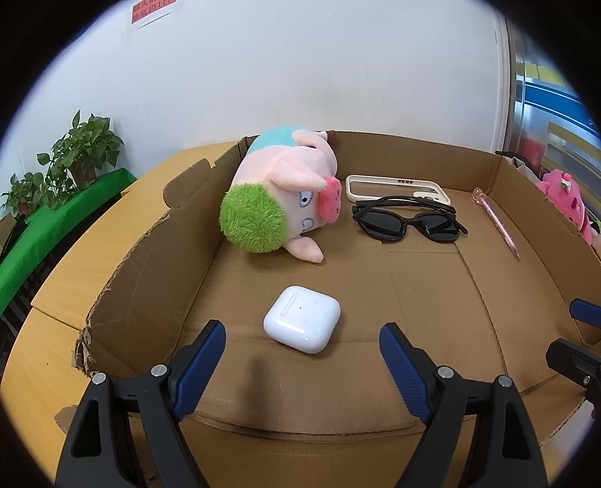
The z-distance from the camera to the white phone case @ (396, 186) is 31 cm.
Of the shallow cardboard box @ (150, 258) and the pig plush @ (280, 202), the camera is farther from the pig plush.
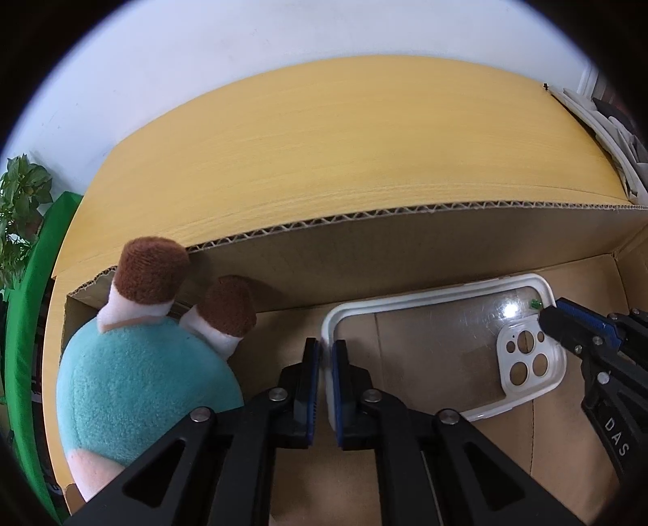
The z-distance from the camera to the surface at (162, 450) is 5 cm.
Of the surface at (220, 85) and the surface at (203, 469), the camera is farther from the surface at (220, 85).
